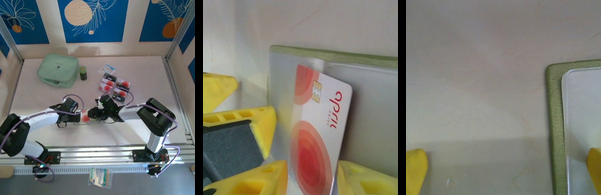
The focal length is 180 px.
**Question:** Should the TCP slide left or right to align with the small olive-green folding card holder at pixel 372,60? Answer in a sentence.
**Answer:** I'm going with right.

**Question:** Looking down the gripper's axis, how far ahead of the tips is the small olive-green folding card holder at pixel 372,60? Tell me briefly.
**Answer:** About 2 centimeters along the axis.

